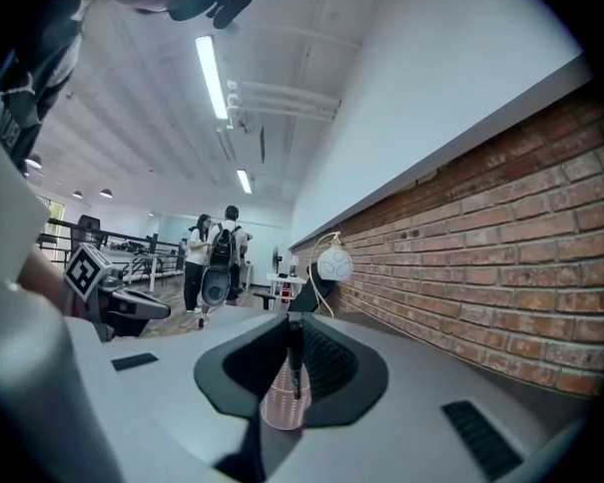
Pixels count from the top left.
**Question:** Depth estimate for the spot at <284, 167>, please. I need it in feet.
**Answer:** Roughly 12 feet.

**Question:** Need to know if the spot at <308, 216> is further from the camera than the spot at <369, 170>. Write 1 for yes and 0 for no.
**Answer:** 1

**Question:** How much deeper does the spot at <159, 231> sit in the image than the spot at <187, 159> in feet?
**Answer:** by 3 feet

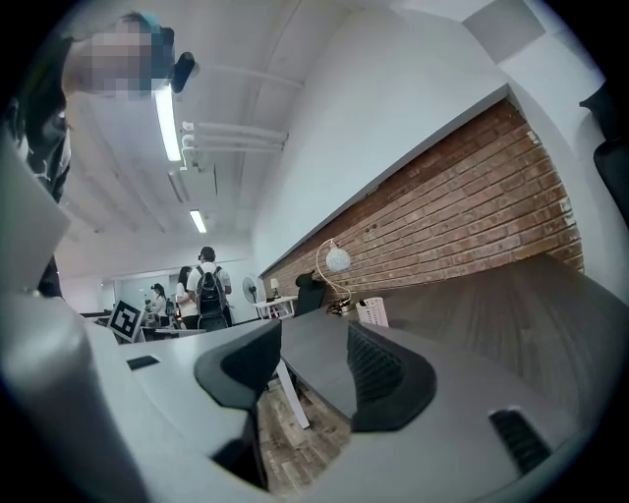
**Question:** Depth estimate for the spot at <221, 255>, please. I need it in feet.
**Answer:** Roughly 15 feet.

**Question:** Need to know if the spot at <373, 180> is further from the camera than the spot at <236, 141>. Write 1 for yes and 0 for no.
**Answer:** 0

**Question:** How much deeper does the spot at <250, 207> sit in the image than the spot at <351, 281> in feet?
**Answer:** by 8 feet

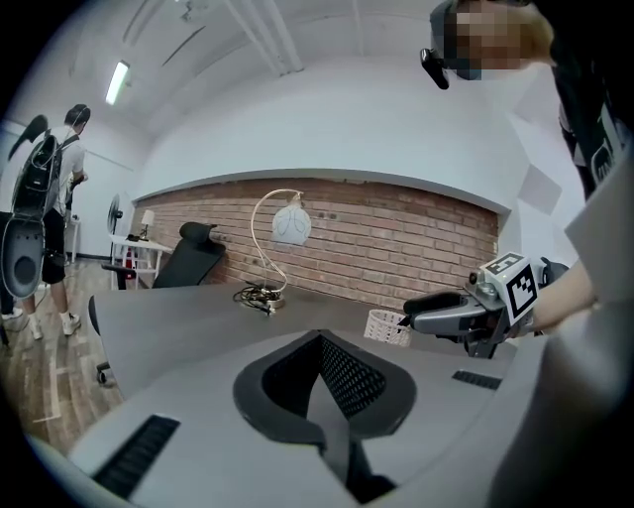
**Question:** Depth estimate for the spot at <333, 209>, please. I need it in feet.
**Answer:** Roughly 3 feet.

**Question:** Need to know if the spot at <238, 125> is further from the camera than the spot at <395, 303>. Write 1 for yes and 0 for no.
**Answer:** 1

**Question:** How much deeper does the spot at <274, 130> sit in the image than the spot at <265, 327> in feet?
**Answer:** by 2 feet

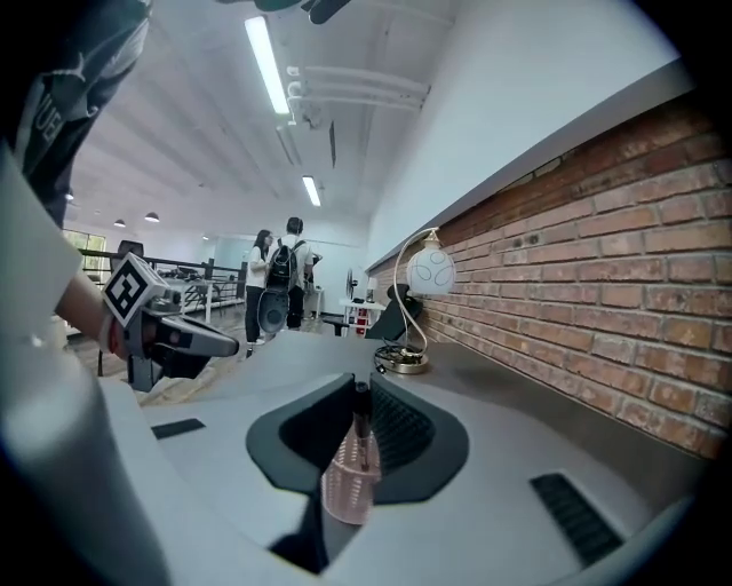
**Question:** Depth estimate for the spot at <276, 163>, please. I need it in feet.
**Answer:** Roughly 10 feet.

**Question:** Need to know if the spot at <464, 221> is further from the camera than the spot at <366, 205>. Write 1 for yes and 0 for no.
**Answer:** 0

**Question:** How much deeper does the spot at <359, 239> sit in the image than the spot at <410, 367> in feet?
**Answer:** by 15 feet

